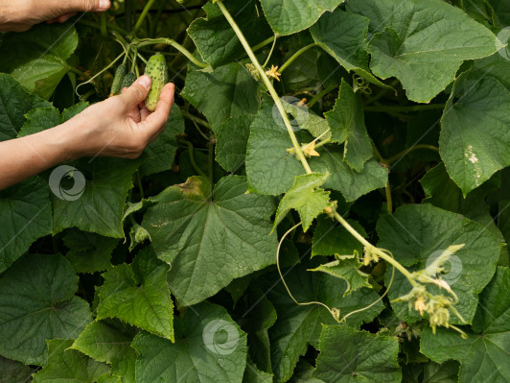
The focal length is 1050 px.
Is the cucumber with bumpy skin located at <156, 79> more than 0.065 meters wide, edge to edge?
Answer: No.
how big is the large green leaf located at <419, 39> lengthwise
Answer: It measures roughly 0.20 meters.
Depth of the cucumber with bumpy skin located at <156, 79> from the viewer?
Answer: The cucumber with bumpy skin located at <156, 79> sits about 1.49 meters away.
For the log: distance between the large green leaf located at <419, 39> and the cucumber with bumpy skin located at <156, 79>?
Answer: My estimate is 0.37 meters.
